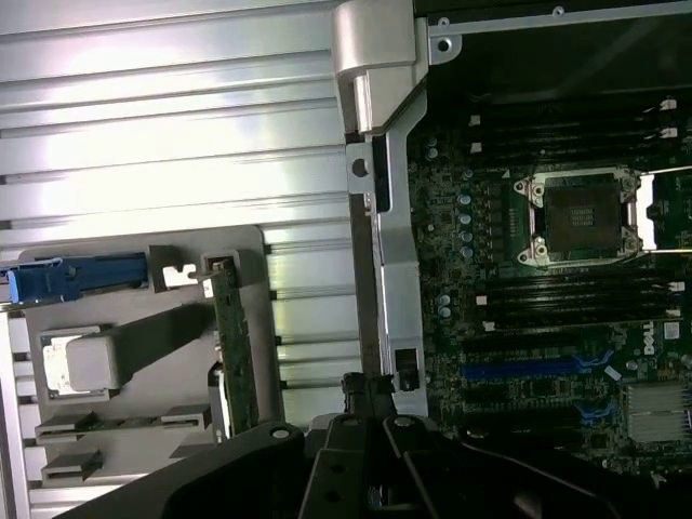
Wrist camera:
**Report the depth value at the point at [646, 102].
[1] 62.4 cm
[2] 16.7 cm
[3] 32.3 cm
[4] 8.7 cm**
[3] 32.3 cm

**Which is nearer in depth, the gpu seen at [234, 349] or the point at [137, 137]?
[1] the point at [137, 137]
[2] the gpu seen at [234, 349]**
[2] the gpu seen at [234, 349]

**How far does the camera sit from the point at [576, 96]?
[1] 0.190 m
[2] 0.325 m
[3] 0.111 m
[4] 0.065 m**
[2] 0.325 m

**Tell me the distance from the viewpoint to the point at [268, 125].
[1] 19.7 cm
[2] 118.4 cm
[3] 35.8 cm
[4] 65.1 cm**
[3] 35.8 cm

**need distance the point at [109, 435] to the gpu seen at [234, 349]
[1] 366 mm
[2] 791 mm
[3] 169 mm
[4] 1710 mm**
[3] 169 mm

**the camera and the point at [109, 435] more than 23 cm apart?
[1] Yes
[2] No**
[1] Yes

